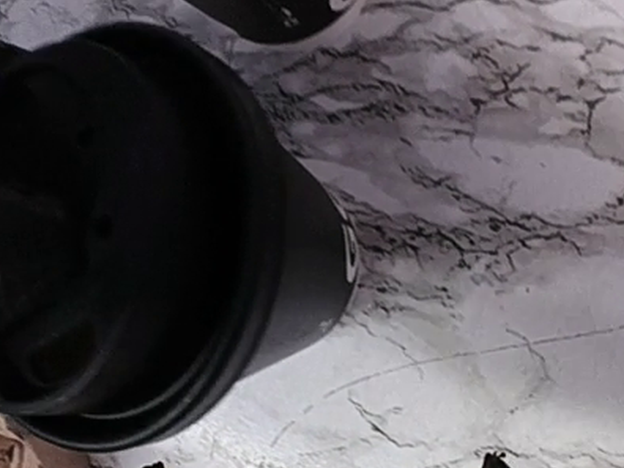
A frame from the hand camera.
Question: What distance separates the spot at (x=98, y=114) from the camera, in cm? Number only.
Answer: 8.8

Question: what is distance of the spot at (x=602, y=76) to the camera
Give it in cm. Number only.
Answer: 16.7

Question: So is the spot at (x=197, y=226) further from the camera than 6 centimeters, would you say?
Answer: yep

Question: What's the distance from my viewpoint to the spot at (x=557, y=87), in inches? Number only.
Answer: 6.8

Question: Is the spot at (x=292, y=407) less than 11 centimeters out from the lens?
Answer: nope

